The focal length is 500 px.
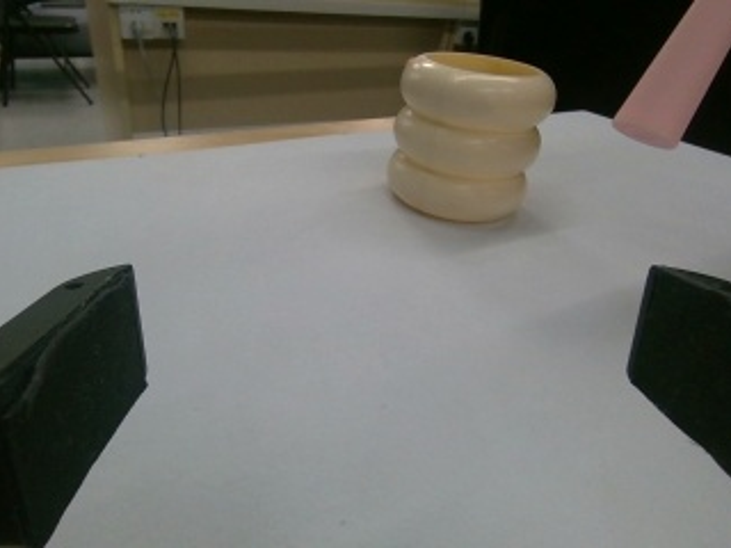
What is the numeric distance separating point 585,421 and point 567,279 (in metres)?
0.118

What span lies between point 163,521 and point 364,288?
0.507 ft

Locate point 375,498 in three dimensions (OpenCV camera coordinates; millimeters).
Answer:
(3, 77, 169)

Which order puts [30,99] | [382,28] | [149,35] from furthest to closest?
[30,99] > [382,28] > [149,35]

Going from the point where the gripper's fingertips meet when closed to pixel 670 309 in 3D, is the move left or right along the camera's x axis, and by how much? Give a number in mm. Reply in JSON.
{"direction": "right", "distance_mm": 50}

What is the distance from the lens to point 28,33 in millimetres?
2684

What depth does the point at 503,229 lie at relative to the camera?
1.172 ft

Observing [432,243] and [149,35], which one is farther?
[149,35]

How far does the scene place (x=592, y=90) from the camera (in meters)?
0.916

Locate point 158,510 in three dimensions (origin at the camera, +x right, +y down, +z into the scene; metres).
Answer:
(-0.067, 0.076, 0.155)

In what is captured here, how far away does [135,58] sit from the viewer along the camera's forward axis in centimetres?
138.1

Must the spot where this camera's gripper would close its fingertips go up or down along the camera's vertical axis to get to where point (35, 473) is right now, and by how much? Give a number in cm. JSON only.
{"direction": "down", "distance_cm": 2.3}

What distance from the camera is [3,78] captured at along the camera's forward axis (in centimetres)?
278.0

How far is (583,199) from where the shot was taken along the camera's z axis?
42.5 cm

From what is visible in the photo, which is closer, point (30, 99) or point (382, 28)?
point (382, 28)

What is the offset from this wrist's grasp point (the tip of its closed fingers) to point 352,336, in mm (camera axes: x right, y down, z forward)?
(-9, 28, 128)

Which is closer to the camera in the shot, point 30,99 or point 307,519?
point 307,519

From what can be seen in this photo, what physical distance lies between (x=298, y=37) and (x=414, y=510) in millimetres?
1621

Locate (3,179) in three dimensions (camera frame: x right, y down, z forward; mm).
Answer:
(-258, -67, 334)

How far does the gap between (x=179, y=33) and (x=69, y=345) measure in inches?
62.44

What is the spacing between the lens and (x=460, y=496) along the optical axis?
174mm

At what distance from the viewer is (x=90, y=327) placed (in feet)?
0.238

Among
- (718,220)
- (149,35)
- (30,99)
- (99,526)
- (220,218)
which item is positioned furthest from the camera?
(30,99)

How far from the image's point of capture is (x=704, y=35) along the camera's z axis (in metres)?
0.224

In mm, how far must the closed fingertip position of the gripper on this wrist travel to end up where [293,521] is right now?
95

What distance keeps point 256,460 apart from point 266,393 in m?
0.032

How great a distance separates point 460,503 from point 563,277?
0.597 ft
